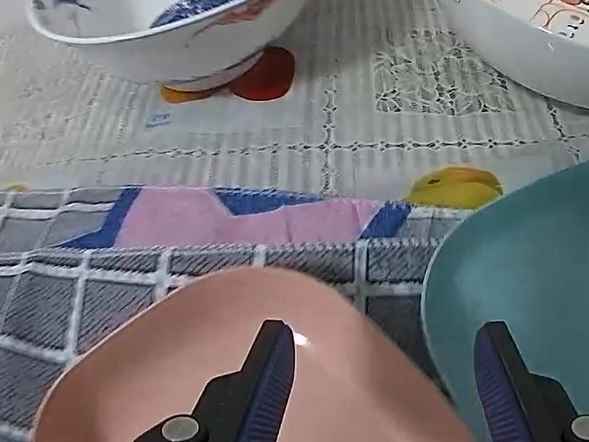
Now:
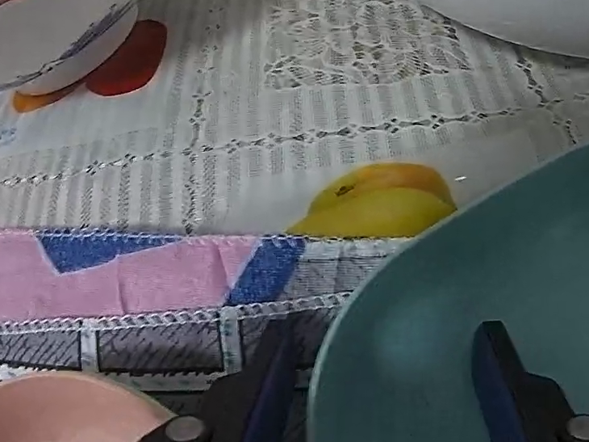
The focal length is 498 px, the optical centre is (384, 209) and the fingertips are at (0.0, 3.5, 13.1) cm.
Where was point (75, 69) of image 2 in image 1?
[225, 76]
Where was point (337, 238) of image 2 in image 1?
[432, 206]
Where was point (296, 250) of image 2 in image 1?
[405, 211]
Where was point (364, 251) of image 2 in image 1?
[447, 215]
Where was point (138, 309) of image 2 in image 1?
[299, 239]
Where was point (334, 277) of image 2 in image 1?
[428, 229]
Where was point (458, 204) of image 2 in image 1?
[503, 194]
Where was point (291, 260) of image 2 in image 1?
[402, 217]
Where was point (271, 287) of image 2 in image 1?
[389, 230]
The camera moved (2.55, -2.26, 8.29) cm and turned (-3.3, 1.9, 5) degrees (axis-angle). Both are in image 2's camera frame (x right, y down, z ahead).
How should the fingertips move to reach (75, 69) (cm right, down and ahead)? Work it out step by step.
In image 1: (225, 76)
Lens distortion: too large to triangulate
Estimated depth ≈ 17.8 cm
Right of the camera ≈ -13.3 cm
Down from the camera ≈ -6.0 cm
Offset = (right, down, depth) − fingertips = (-13.3, -6.0, 17.8) − (0.0, 3.5, 13.1) = (-13.3, -9.5, 4.7) cm
Between the fingers? no
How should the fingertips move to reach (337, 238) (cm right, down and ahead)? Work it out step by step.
In image 1: (432, 206)
Lens distortion: small
Without the rotation = (432, 206) rotated by (3.3, -1.9, -5) degrees = (414, 174)
Parallax in x = 414 − 337 = 77 px
Pixels from centre = 414 − 384 = 30 px
Depth = (focal length × move right − pixels from centre × move ahead) ÷ parallax = (498 × 2.55 − 30 × 8.29) ÷ 77 = (1269.9 − 248.7) ÷ 77 = 1021.2 ÷ 77 = 13.3 cm
Right of the camera = (x − centre x) × depth ÷ focal length = (337 − 384) × 13.3 ÷ 498 = -1.3 cm
Down from the camera = (y − centre y) × depth ÷ focal length = (238 − 209) × 13.3 ÷ 498 = 0.8 cm
Offset = (right, down, depth) − fingertips = (-1.3, 0.8, 13.3) − (0.0, 3.5, 13.1) = (-1.3, -2.7, 0.2) cm
Between the fingers? no
